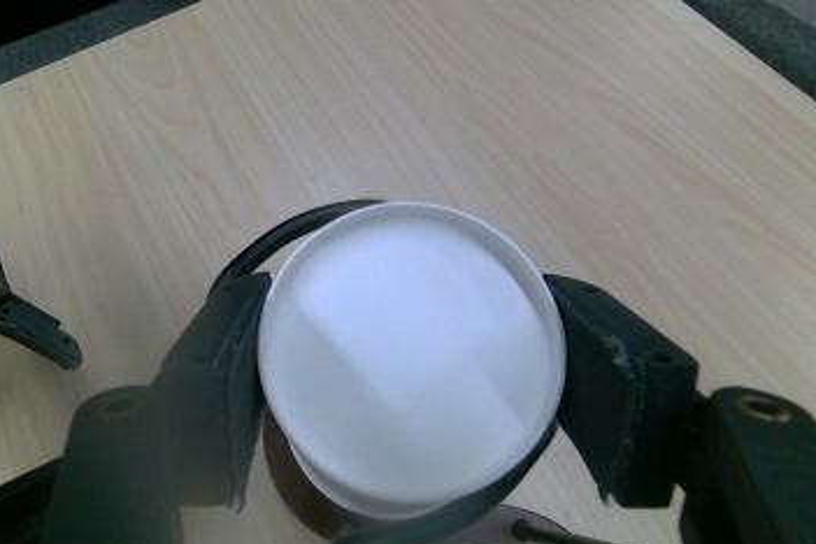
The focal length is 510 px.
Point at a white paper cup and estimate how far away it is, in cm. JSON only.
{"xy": [412, 345], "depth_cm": 8.6}
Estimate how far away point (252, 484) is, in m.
0.239
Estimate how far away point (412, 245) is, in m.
0.091
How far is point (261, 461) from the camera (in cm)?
24.3
